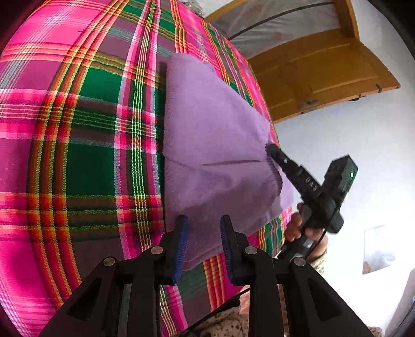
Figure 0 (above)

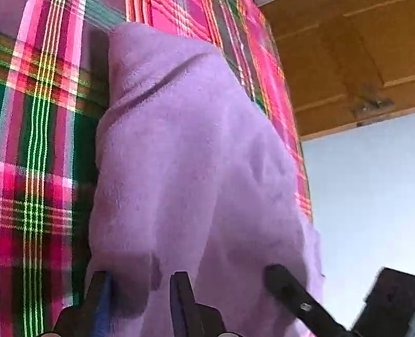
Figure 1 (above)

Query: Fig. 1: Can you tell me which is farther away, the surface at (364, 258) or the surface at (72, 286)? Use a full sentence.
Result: As for the surface at (364, 258) and the surface at (72, 286), the farther away is the surface at (364, 258).
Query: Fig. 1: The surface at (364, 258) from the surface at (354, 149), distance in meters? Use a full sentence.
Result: From the surface at (364, 258) to the surface at (354, 149) it is 0.497 m.
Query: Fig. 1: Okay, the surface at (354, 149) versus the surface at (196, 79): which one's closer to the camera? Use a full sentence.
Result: Of the surface at (354, 149) and the surface at (196, 79), the one in front from the camera's view is the surface at (196, 79).
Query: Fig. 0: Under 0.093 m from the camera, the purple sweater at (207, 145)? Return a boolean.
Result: false
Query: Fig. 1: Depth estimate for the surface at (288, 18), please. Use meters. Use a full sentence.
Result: From where the picture was taken, the surface at (288, 18) is about 1.666 m away.
